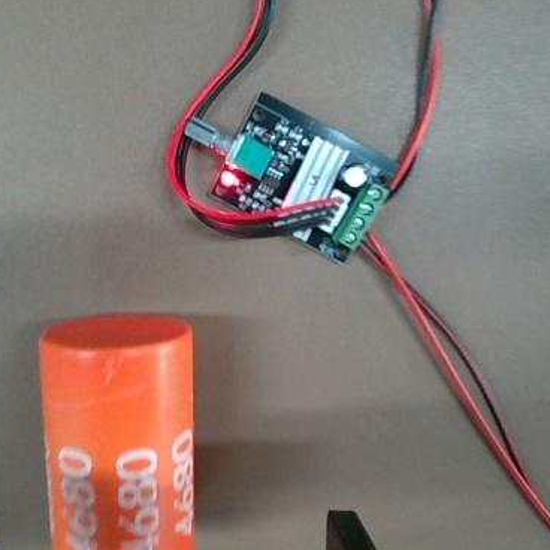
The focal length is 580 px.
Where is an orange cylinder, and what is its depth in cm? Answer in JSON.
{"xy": [117, 461], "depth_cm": 15.7}
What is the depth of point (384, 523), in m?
0.213
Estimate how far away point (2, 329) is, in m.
0.202
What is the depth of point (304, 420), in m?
0.206
